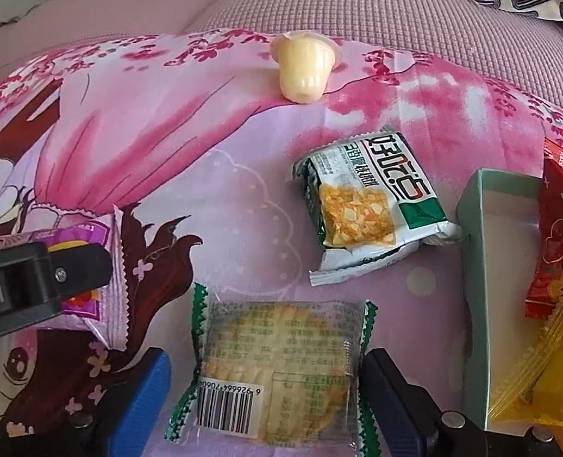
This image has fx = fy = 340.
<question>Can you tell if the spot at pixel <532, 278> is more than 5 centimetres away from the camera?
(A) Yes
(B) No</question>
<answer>A</answer>
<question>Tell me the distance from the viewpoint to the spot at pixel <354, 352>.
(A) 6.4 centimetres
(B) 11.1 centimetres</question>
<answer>B</answer>
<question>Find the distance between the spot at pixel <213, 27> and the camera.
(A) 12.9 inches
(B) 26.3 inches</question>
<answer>A</answer>
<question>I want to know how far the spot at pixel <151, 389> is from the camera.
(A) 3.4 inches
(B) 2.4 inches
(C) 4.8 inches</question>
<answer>A</answer>
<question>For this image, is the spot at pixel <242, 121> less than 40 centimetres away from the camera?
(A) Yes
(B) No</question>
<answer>A</answer>
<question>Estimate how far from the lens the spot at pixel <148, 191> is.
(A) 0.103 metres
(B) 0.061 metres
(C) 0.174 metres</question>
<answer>C</answer>
